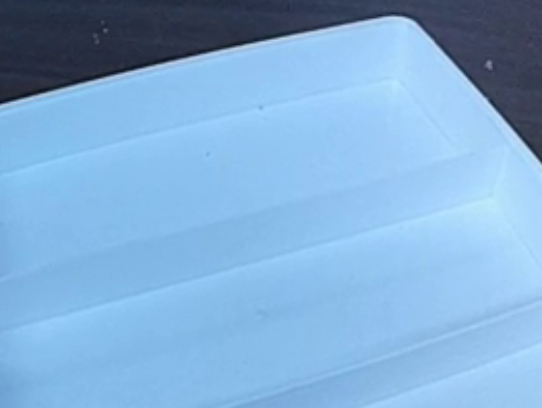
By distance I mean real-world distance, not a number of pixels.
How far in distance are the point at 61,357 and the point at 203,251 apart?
0.241 feet

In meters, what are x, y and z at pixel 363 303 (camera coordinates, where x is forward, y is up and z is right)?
(0.288, -0.041, 0.038)

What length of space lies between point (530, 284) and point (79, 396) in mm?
196

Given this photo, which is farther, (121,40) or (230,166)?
(121,40)

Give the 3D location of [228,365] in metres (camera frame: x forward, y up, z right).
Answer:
(0.267, -0.062, -0.016)

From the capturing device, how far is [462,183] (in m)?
0.32

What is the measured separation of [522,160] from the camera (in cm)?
29.7

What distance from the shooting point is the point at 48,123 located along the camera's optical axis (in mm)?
335

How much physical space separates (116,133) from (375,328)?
0.546 ft

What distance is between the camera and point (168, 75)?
34.3 cm

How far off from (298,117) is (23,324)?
0.18m

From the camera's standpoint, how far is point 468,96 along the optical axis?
32.8 cm

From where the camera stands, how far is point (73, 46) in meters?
0.43

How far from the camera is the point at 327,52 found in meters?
0.37

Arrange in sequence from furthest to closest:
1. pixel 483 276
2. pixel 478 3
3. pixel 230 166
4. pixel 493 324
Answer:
1. pixel 478 3
2. pixel 230 166
3. pixel 483 276
4. pixel 493 324

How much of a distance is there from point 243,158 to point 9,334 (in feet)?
0.47

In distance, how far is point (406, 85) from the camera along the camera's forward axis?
0.39 m

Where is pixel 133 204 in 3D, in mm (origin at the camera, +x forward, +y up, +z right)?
(327, 0, -65)

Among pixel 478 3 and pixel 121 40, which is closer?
pixel 121 40

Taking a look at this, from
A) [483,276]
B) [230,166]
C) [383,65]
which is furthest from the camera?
[383,65]

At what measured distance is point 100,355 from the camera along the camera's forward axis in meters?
0.27

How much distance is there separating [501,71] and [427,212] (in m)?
0.14

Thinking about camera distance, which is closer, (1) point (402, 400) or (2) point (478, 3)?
(1) point (402, 400)
